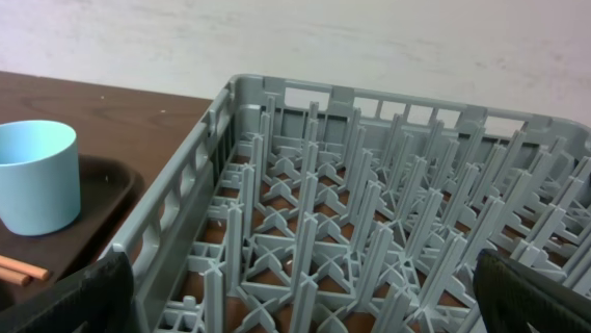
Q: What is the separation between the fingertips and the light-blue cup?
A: 13.0 inches.
